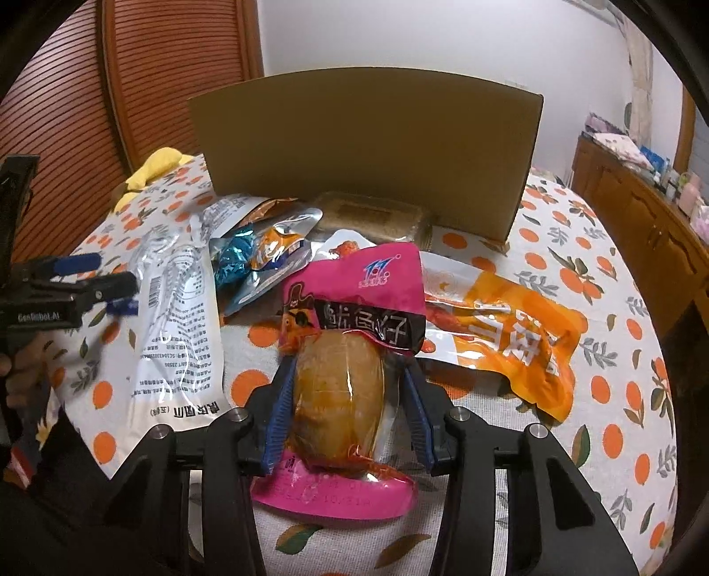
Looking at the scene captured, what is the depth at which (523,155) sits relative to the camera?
13.5 centimetres

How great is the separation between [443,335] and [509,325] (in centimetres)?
3.5

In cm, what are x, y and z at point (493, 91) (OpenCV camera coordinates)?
(8.9, -12.2, 11.3)

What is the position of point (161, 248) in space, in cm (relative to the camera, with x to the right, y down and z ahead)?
(-15.5, -3.7, 18.8)

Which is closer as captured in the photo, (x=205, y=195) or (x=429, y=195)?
(x=429, y=195)

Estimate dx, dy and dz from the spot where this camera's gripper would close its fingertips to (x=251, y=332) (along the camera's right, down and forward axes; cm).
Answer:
(-5.5, -1.4, 1.6)

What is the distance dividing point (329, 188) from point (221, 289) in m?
0.12

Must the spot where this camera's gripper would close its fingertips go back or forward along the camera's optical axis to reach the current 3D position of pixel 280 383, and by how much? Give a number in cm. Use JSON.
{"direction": "back", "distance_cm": 3.5}

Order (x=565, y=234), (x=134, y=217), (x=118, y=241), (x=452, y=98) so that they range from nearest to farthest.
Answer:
(x=452, y=98) < (x=565, y=234) < (x=118, y=241) < (x=134, y=217)

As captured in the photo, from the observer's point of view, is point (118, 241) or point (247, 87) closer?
point (247, 87)

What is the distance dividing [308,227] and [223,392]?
115mm

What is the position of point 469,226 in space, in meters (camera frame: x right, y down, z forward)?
(0.096, -0.052, 0.195)

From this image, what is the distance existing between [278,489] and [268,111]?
24.0cm

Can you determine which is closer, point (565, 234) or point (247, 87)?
point (247, 87)

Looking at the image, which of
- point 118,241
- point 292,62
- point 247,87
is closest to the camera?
point 247,87

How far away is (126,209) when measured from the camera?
11.84 inches

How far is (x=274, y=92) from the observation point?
162 mm

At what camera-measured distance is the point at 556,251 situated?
7.28 inches

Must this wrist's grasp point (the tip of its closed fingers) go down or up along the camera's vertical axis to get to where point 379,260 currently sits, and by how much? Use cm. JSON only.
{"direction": "up", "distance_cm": 5.1}

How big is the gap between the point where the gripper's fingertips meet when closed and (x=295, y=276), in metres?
0.05

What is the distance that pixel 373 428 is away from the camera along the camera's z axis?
0.09 meters

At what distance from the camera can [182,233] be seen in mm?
226

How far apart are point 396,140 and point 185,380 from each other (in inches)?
7.67

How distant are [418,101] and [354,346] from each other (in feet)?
0.50

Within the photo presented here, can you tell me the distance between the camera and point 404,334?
0.351 feet

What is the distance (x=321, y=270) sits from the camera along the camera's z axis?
4.94 inches

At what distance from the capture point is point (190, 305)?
0.14 metres
